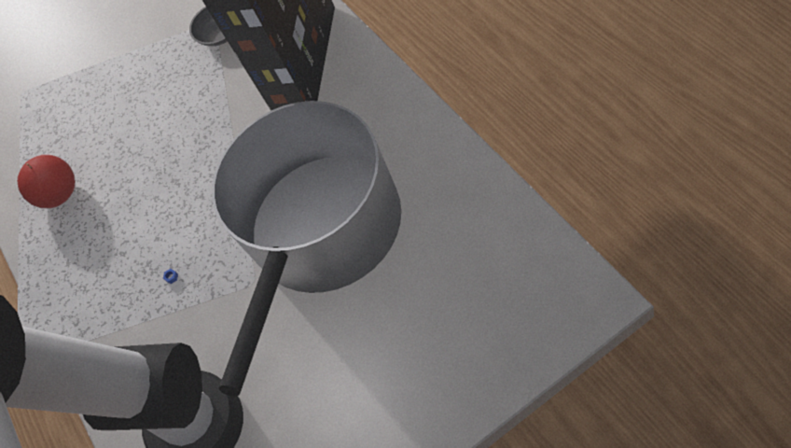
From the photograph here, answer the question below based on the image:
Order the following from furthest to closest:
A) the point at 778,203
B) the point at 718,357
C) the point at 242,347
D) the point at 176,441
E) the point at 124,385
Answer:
the point at 778,203 > the point at 718,357 > the point at 176,441 > the point at 242,347 > the point at 124,385

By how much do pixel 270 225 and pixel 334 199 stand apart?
0.284ft

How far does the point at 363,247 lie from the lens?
101.3 cm

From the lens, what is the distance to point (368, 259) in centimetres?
103.7

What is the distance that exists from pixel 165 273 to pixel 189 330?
87 millimetres

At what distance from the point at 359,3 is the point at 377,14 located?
0.068 meters

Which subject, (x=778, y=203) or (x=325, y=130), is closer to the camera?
(x=325, y=130)

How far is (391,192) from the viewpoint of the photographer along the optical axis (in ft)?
3.415

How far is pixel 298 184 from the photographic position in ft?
3.751

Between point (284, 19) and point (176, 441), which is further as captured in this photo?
point (284, 19)

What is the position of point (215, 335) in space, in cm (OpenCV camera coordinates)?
(-21.6, 13.3, 106.8)

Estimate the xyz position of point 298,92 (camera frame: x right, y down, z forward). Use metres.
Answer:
(-0.125, -0.168, 1.147)

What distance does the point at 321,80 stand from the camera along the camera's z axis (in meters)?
1.224

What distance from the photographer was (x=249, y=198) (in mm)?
1114

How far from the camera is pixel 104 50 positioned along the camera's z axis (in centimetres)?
137.0

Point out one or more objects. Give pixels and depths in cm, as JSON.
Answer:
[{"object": "pot", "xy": [300, 203], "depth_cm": 112.7}]

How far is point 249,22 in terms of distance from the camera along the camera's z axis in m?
1.037

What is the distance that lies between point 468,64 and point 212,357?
1.193 m
